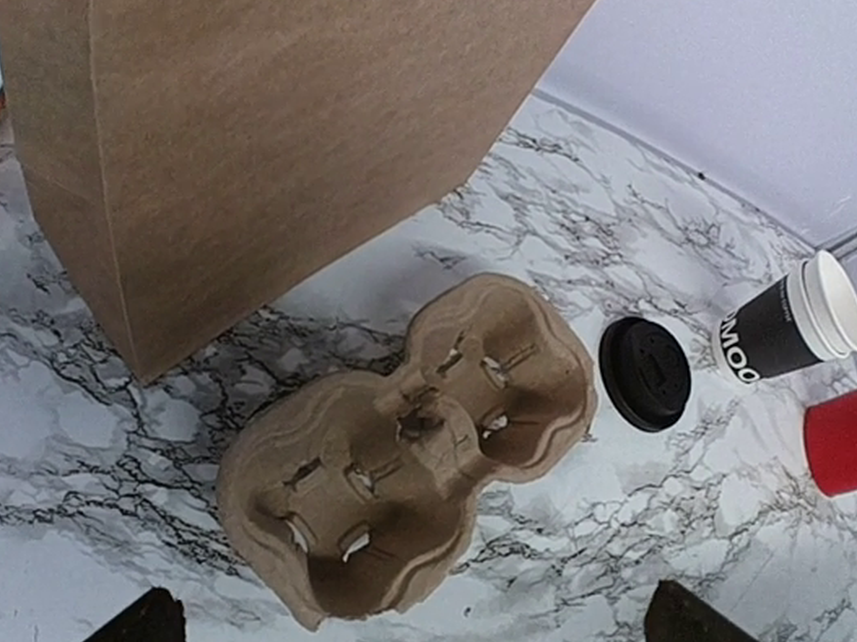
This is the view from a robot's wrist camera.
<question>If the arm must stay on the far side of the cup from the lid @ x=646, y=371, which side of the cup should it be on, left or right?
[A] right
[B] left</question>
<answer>[A]</answer>
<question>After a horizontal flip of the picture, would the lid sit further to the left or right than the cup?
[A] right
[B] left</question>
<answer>[A]</answer>
